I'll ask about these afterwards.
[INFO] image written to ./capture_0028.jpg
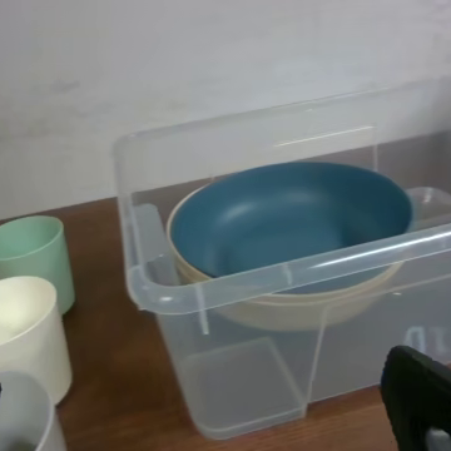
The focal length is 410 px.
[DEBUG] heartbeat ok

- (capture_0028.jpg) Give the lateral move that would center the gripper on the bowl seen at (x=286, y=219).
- For the bowl seen at (x=286, y=219): 9.8 centimeters right.
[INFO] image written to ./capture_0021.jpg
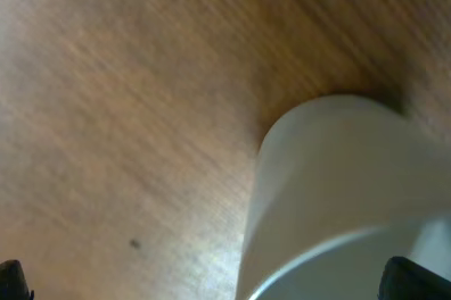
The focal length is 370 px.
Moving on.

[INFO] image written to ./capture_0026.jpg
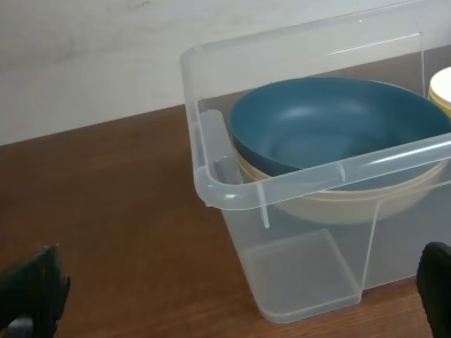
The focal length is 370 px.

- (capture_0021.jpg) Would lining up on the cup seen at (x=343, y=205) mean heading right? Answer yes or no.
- Yes.
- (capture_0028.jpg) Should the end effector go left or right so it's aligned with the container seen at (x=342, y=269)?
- Looks like right.
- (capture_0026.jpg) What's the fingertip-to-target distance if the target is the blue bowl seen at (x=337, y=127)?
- The gap is 34.5 centimeters.
